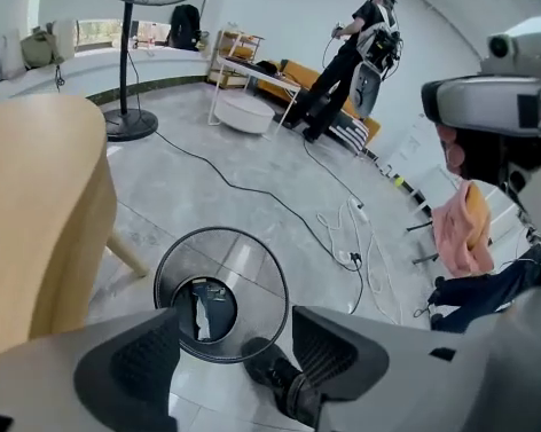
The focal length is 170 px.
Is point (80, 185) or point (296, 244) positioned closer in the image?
point (80, 185)

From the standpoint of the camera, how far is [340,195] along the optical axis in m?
1.303

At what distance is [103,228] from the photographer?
13.7 cm

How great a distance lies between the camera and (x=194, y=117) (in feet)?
3.600

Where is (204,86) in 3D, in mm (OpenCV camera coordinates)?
(-720, -1561, 1684)

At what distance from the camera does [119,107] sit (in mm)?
826

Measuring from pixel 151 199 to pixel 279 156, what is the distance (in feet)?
3.019

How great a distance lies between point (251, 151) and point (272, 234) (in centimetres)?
63.1

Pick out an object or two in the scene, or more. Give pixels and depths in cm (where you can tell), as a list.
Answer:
- trash (203, 313): 41.5 cm
- bin (268, 272)

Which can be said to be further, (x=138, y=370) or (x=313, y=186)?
(x=313, y=186)

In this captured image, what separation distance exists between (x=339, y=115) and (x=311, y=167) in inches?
51.80

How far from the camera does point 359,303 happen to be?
742mm

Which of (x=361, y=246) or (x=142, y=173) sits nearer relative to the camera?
(x=142, y=173)

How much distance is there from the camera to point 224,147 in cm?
99.9

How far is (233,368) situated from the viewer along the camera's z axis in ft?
1.229

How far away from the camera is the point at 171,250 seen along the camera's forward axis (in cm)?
25.2

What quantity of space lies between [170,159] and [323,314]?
35.29 inches

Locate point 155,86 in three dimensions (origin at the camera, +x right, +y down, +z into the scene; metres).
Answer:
(-1.001, -1.229, 1.157)
